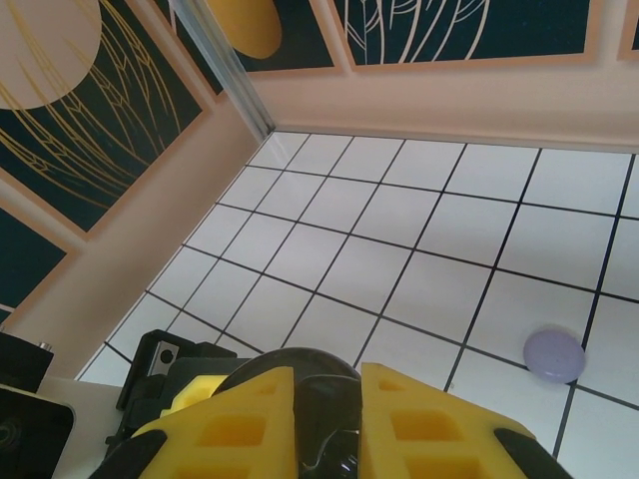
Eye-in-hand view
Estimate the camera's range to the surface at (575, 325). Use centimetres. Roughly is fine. 38
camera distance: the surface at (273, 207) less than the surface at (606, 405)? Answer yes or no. No
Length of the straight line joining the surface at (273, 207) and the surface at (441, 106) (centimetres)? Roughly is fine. 31
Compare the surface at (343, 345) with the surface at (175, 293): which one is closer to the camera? surface at (343, 345)
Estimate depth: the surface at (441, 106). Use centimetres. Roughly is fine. 60
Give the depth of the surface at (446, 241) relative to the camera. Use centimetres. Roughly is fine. 49
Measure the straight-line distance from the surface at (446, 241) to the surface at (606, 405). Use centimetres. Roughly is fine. 23
